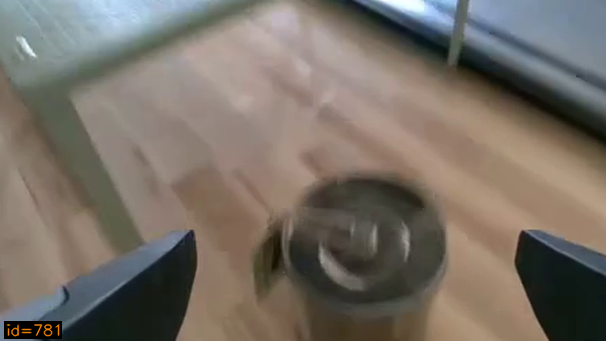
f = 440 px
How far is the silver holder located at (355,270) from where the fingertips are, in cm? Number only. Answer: 8.1
